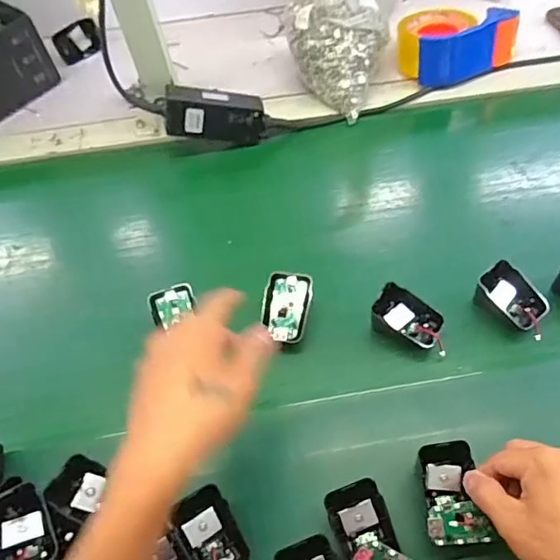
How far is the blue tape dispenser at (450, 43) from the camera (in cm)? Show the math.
Edges: (396, 49), (515, 47)
Actual span ~ 16.1 cm
Span in the image = sqrt((515 - 396)**2 + (49 - 47)**2) = 119 px
Focal length ~ 510 px
Depth = focal length * actual span / span in the image = 510 * 16.1 / 119 = 69.0 cm
